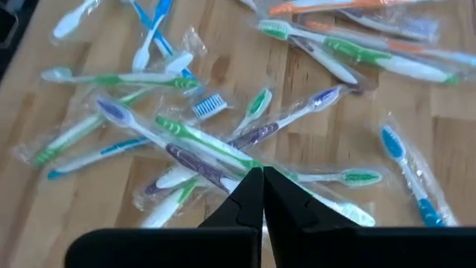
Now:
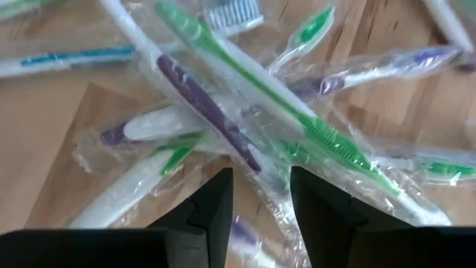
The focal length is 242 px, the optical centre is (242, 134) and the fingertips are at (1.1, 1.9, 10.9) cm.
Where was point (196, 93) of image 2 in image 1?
[186, 159]
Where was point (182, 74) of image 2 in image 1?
[177, 152]
